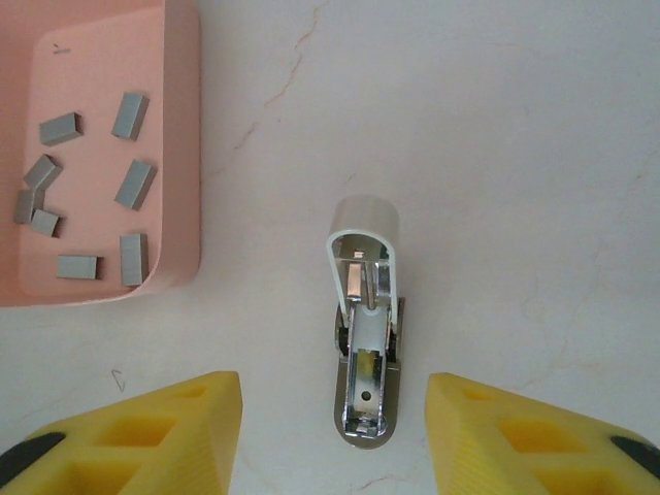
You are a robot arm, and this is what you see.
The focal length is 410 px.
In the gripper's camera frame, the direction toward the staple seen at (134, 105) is up.
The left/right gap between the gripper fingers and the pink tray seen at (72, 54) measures 16.0 cm to the left.
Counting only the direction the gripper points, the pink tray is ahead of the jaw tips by 20.3 cm.
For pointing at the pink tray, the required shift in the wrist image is up.
